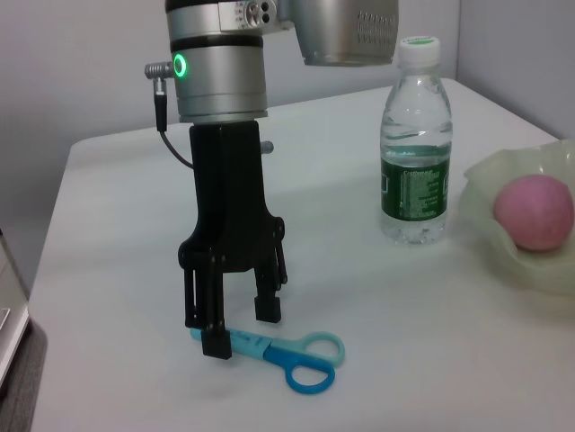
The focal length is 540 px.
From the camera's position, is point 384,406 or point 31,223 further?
point 31,223

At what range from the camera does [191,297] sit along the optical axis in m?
0.35

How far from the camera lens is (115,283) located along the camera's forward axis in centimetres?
50.0

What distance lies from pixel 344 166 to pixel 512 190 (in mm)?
232

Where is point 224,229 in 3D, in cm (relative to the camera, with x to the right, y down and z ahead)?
(-4.4, 0.8, 34.4)

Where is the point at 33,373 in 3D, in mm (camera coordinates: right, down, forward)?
(-719, 431, 1521)

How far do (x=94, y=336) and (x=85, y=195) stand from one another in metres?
0.26

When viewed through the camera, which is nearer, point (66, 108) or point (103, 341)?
point (103, 341)

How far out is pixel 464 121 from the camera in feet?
2.45

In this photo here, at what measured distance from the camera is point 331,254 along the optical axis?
510 millimetres

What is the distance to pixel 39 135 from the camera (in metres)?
0.80

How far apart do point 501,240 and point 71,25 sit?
62.1 cm

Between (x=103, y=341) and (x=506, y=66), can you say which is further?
(x=506, y=66)

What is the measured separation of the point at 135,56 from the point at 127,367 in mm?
516

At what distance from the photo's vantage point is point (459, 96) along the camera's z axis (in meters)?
0.83

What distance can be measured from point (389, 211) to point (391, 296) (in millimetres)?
84

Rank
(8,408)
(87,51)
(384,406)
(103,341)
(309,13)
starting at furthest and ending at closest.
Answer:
(8,408) > (87,51) > (103,341) > (384,406) > (309,13)

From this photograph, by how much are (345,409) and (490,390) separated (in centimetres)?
9.7

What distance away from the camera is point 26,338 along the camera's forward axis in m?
1.63

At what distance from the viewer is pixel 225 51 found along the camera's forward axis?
0.33 metres

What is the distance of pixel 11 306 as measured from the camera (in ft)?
5.33

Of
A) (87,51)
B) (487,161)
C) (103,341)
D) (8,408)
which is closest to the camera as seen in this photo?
(103,341)

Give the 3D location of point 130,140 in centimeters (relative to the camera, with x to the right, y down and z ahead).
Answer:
(-23.6, -11.1, 79.2)
